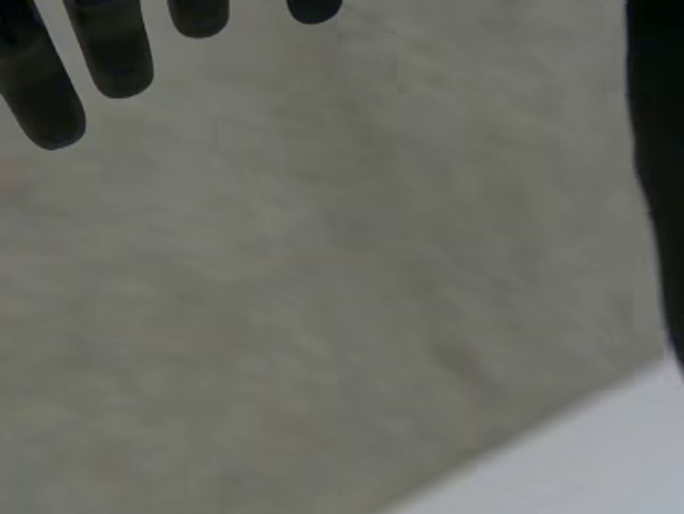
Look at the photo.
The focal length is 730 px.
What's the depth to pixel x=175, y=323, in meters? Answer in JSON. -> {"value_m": 0.627}
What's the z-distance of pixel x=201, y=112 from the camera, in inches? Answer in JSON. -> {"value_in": 24.8}
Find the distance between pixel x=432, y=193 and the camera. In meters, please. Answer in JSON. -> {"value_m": 0.682}
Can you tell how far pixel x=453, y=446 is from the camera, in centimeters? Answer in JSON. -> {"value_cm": 69.3}
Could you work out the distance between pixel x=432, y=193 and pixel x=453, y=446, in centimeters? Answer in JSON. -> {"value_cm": 24.2}
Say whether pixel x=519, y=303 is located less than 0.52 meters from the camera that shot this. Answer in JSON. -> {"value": false}
